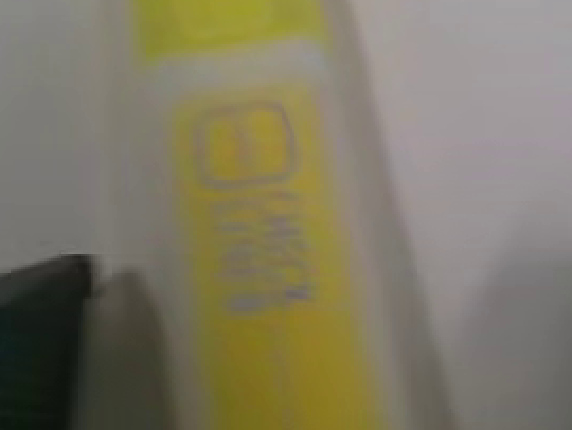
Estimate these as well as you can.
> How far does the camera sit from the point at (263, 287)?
About 8.8 centimetres.
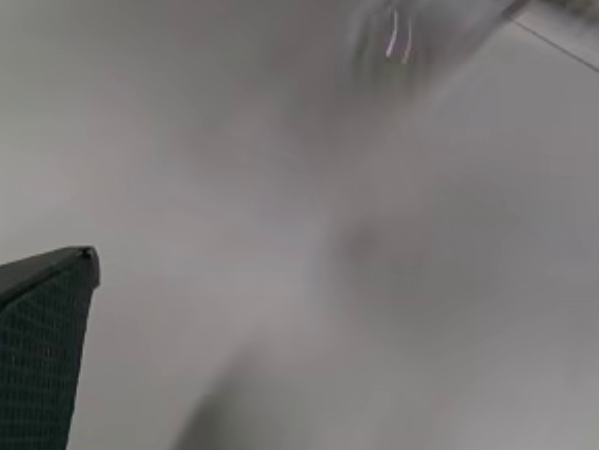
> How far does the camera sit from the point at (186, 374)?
About 12.9 centimetres.
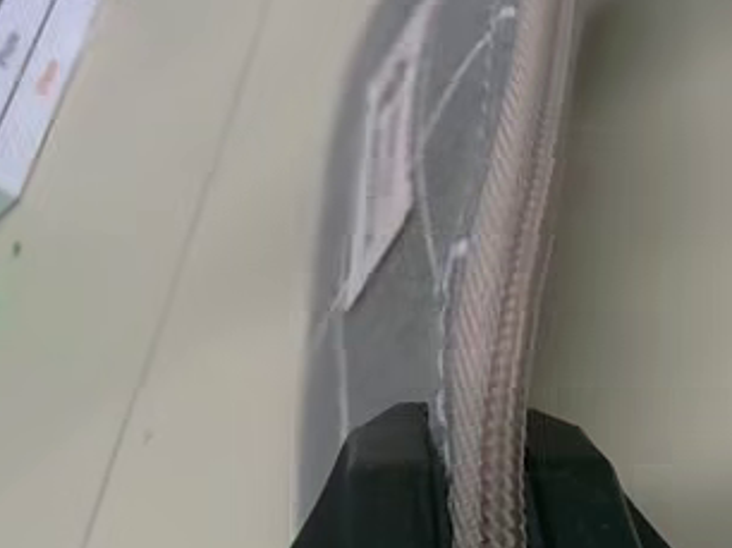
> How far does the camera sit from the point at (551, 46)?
About 10.1 centimetres.
